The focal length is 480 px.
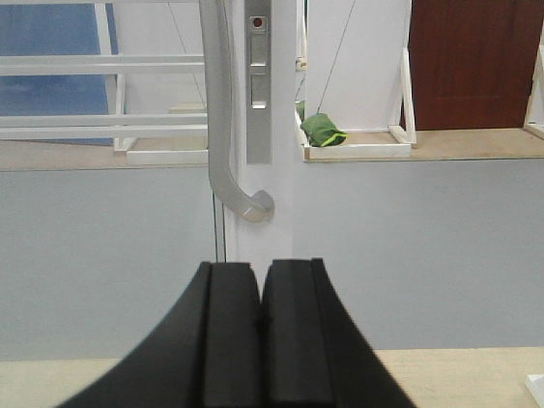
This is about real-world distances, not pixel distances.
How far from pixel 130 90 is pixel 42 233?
0.209 metres

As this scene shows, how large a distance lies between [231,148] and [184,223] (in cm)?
11.6

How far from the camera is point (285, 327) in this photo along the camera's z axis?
0.291 feet

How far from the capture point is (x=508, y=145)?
3.006 meters

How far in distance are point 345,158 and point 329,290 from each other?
9.203ft

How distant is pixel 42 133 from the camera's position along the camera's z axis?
50.2 centimetres

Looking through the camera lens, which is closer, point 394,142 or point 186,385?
point 186,385

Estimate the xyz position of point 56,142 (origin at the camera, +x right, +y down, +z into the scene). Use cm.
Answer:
(-23.3, -6.6, 50.8)

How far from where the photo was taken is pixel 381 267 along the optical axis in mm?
1805

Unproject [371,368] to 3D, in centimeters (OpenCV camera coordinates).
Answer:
(1.6, 2.6, 8.0)

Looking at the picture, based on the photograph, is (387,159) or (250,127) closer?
(250,127)

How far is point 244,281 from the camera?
10.3 cm

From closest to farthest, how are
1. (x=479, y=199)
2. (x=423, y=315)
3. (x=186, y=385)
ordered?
(x=186, y=385) < (x=423, y=315) < (x=479, y=199)

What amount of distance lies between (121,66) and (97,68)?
0.97 inches

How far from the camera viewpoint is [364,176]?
263.1cm

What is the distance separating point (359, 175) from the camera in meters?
2.647

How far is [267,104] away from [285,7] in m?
0.093

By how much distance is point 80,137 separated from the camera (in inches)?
19.63

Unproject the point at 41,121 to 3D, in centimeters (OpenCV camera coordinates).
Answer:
(-24.5, -8.8, 49.7)

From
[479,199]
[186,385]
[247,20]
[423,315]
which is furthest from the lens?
[479,199]

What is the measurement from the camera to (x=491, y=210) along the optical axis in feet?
7.350

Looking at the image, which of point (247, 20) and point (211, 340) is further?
point (247, 20)

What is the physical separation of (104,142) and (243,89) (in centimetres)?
16.2
